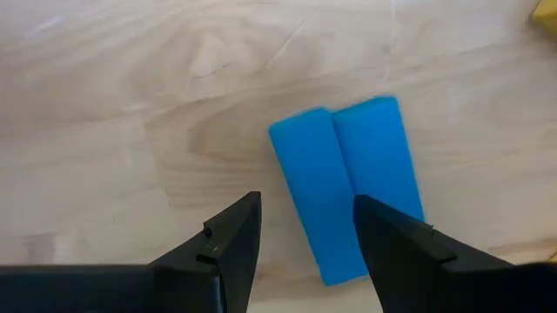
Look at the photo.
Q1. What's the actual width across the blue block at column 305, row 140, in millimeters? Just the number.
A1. 23

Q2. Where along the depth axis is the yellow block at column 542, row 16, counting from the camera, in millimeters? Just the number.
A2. 104

